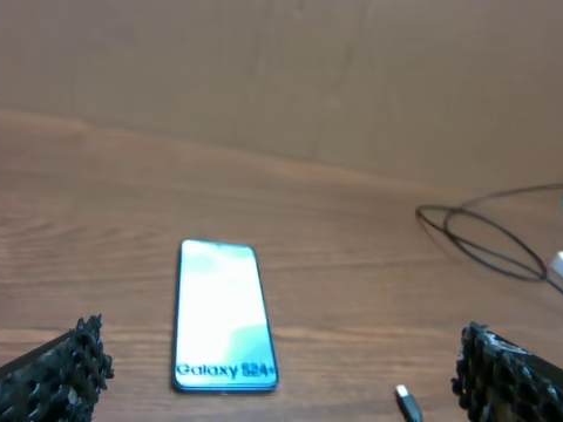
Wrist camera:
So how far away from us is point column 266, row 50 in this picture?
[1] 862 mm
[2] 375 mm
[3] 569 mm
[4] 1307 mm
[3] 569 mm
Give me the depth of point column 530, row 122.
[1] 755 mm
[2] 1289 mm
[3] 442 mm
[1] 755 mm
Say which is nearer to the lens: point column 164, row 250 or point column 334, row 229.
[1] point column 334, row 229
[2] point column 164, row 250
[2] point column 164, row 250
Does point column 419, row 395 appear closer to the camera than point column 363, row 178 in this picture?
[1] No
[2] Yes
[2] Yes
How far does point column 358, row 103 lie from the point of view of this shot?
[1] 2262 mm
[2] 4228 mm
[3] 1210 mm
[4] 648 mm
[4] 648 mm
